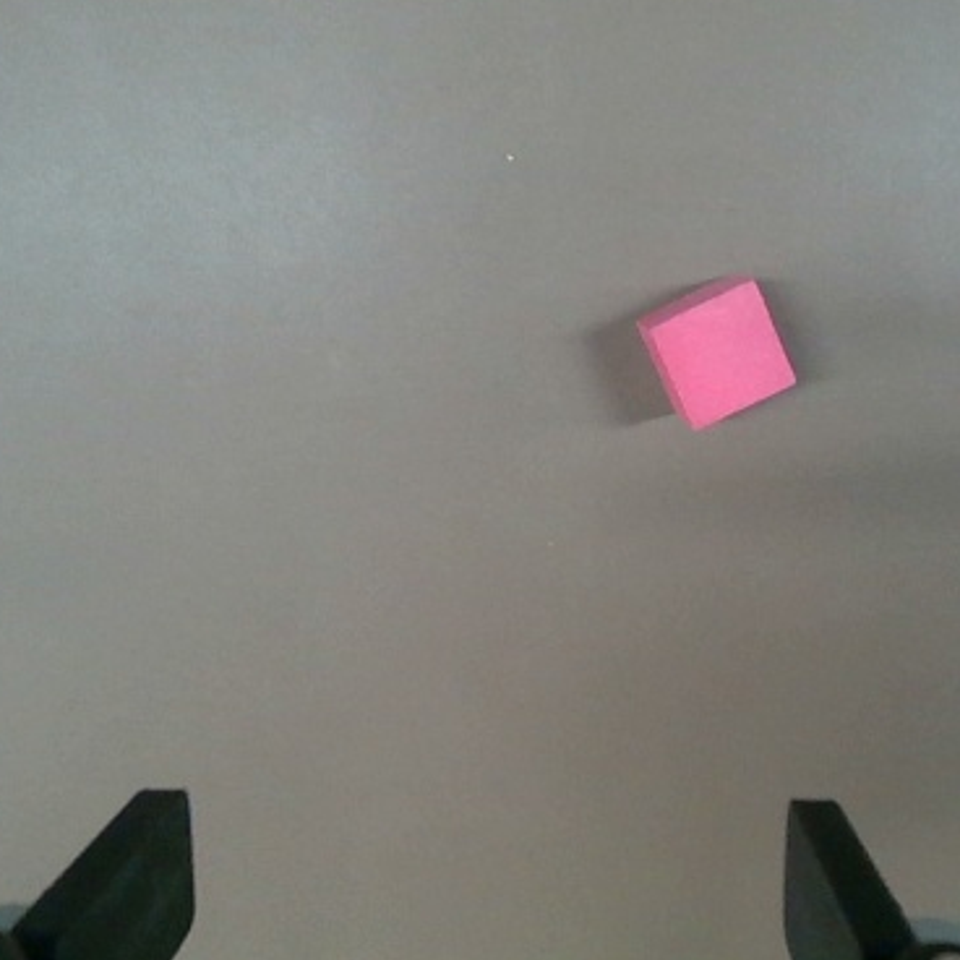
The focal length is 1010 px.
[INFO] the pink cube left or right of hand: Right
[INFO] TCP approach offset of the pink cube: 14.4 in
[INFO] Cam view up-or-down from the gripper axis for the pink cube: Up
